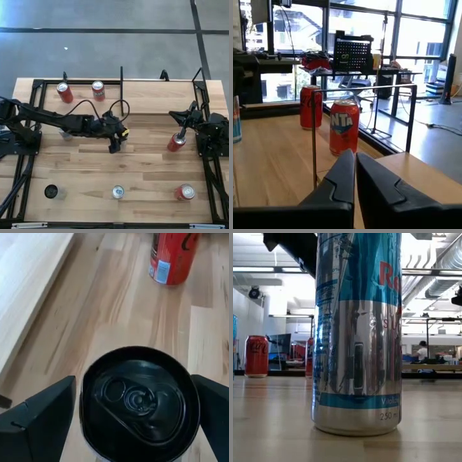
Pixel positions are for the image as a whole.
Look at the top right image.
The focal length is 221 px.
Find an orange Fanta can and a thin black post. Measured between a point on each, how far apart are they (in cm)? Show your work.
Orange Fanta can: pixel (343, 127), depth ≈ 48.0 cm
Thin black post: pixel (314, 139), depth ≈ 33.7 cm
Offset in the image plane ≈ 5.1 cm
Depth offset = 48.0 - 33.7 = 14.3 cm
Total distance = √(offset in the image plane² + depth offset²) = √(5.1² + 14.3²) = 15.2 cm
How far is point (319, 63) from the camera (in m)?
2.775
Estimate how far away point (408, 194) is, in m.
0.064
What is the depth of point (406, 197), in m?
0.062
